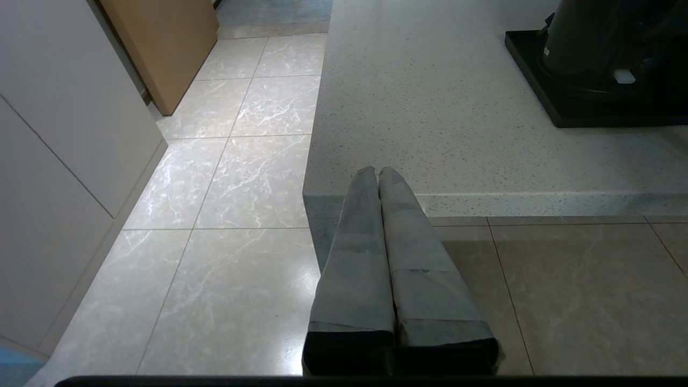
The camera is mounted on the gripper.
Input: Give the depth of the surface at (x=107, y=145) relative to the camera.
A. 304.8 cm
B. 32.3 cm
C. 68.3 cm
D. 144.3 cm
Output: D
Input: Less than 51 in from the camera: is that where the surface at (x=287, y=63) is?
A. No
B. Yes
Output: A
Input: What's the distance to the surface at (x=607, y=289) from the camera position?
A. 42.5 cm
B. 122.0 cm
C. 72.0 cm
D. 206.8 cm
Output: B
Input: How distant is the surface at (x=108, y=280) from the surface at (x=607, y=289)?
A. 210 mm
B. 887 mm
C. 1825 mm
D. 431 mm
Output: C
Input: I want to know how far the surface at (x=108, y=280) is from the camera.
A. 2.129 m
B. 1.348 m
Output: B
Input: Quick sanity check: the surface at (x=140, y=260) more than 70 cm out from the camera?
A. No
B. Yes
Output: B
